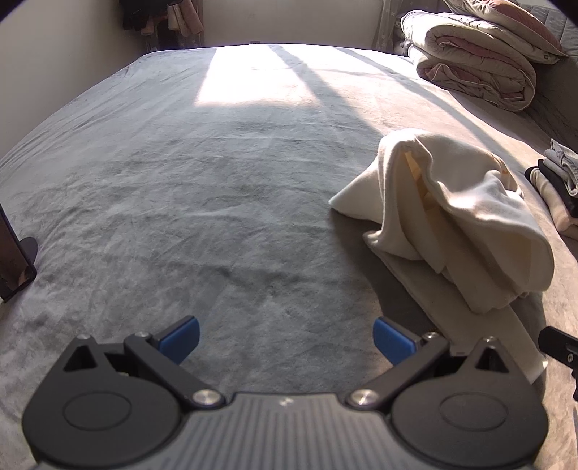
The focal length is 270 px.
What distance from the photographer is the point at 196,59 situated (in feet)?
2.98

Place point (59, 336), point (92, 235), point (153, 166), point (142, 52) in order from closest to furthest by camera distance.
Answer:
point (59, 336) < point (92, 235) < point (153, 166) < point (142, 52)

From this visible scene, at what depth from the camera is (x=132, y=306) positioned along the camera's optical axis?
0.689 ft

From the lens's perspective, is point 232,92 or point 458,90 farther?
point 458,90

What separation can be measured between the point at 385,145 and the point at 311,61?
0.84 m

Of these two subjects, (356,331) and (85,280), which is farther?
(85,280)

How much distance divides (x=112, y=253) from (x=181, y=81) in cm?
68.2

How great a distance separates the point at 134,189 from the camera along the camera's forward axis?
1.041 feet

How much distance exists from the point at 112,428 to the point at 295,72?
850 mm

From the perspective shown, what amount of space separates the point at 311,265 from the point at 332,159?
182 millimetres

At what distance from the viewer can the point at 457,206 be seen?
16.4 centimetres

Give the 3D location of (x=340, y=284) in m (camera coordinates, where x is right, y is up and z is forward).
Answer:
(0.048, -0.026, 0.228)

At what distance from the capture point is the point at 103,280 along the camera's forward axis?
227mm

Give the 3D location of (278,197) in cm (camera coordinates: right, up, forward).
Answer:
(-0.7, 6.3, 29.7)

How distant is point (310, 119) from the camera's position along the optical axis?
1.429 ft

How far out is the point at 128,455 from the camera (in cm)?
3.6

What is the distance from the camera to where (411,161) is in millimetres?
180

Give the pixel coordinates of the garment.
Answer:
(455, 217)
